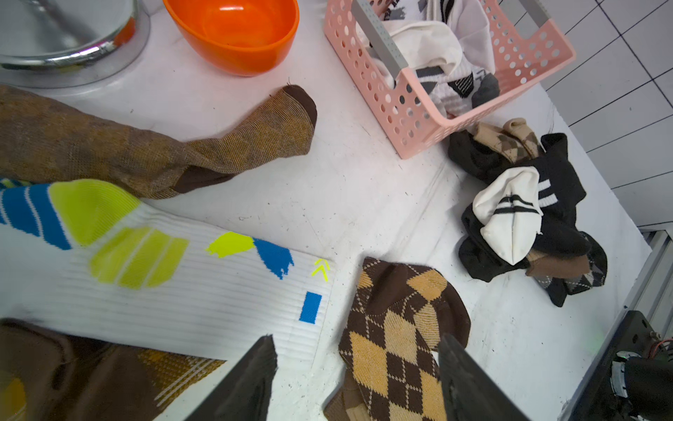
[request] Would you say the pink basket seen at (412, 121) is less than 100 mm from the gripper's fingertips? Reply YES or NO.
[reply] NO
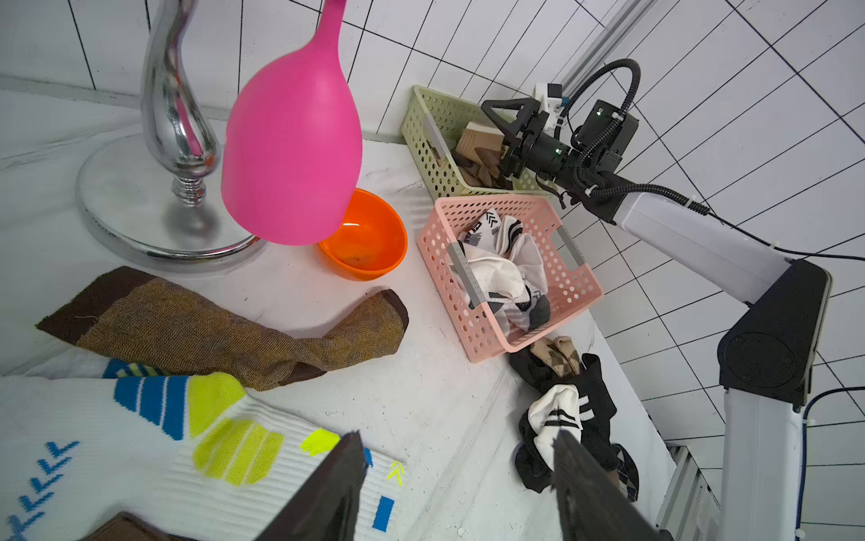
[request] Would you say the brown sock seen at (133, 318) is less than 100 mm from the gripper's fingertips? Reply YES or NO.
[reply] NO
